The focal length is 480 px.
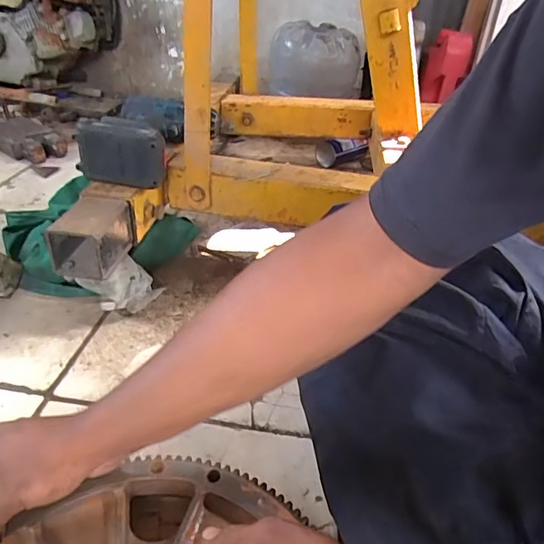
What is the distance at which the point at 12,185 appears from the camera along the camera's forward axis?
1013 millimetres

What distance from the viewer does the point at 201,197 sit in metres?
0.714

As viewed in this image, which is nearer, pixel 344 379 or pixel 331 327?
pixel 331 327

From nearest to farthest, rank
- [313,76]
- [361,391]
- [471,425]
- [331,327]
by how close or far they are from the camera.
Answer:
[331,327], [471,425], [361,391], [313,76]

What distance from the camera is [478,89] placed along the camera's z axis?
0.834 feet

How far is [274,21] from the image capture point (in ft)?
3.987

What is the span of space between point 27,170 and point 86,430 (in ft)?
2.992

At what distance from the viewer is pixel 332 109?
3.415 ft

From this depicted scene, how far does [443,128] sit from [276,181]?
431 mm

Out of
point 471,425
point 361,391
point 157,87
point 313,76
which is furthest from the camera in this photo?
point 157,87

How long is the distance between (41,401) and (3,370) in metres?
0.077

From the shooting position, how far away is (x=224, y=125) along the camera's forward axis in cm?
77.7

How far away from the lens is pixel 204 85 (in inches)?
25.61

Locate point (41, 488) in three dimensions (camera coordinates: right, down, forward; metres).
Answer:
(-0.167, 0.156, 0.343)

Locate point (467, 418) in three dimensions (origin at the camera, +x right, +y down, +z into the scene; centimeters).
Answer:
(14.9, 11.2, 36.2)

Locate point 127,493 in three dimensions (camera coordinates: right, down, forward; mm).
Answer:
(-123, 188, 403)

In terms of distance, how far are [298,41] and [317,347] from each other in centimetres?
107.4

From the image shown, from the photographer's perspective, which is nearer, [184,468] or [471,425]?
[471,425]

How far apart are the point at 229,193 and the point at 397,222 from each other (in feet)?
1.483

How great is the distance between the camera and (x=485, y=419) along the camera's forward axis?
36.1 cm

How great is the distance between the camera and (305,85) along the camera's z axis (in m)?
1.220

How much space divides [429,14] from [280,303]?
1.376 m

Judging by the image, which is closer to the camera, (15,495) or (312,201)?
(15,495)
